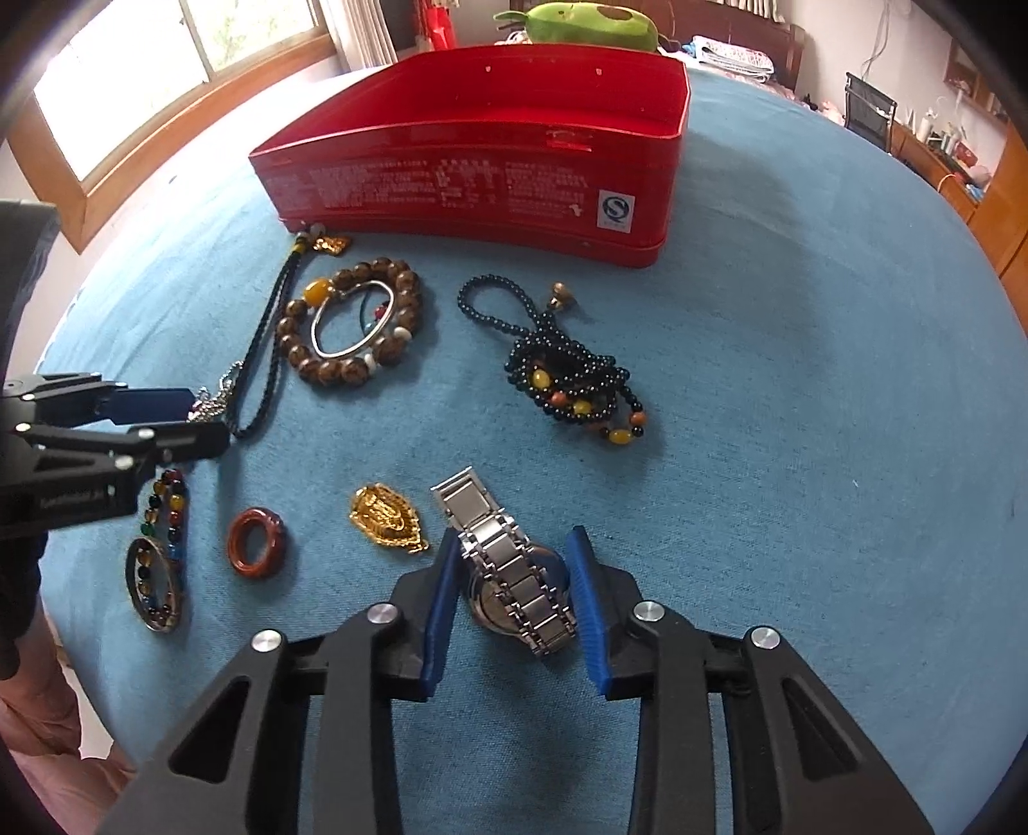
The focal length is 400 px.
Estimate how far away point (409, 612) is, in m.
0.078
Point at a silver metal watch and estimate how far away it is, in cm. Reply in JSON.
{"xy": [515, 598], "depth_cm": 10.5}
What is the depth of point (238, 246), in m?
0.217
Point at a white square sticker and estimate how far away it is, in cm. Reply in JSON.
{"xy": [615, 210], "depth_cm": 14.2}
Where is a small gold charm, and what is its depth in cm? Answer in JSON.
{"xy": [380, 511], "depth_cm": 12.7}
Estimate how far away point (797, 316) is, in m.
0.151
